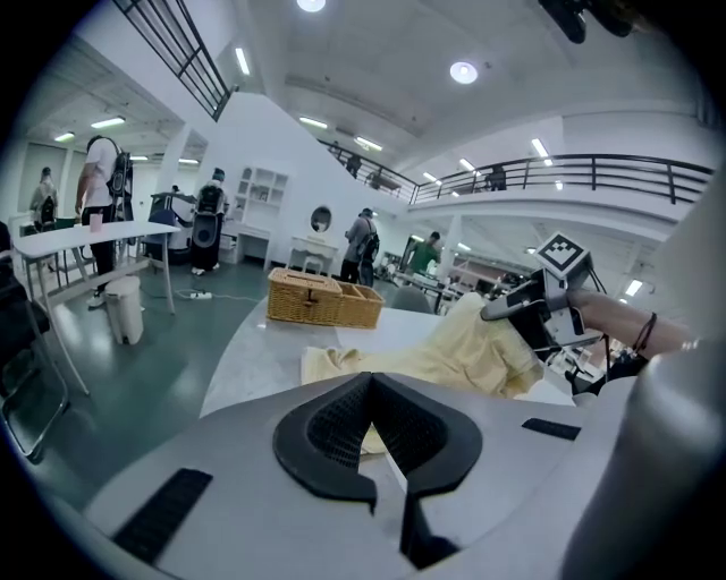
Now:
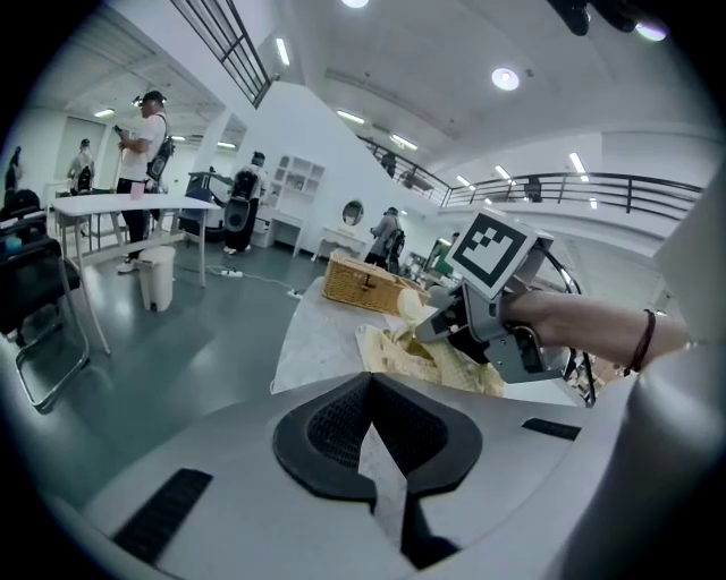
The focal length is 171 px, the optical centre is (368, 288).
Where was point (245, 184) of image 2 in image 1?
[210, 198]
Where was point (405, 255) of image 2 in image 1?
[380, 256]
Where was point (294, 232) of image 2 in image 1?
[263, 245]
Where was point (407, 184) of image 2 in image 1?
[374, 185]
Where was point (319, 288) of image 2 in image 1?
[263, 308]
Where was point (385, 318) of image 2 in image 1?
[336, 333]
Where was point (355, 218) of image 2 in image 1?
[327, 223]
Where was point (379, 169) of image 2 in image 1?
[344, 172]
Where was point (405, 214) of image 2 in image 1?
[376, 215]
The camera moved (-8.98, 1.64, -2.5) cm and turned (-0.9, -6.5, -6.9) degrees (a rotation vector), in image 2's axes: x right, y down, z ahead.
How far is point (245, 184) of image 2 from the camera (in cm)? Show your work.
In image 1: (210, 198)
Lens distortion: too large to triangulate
Depth ≈ 180.4 cm
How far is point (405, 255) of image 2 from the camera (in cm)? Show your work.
In image 1: (380, 256)
Lens distortion: small
Without the rotation = (380, 256) rotated by (0.9, 6.5, 6.9) degrees = (404, 256)
Shift in x = 404 − 405 = -1 px, too small to triangulate
Depth ≈ 676.9 cm
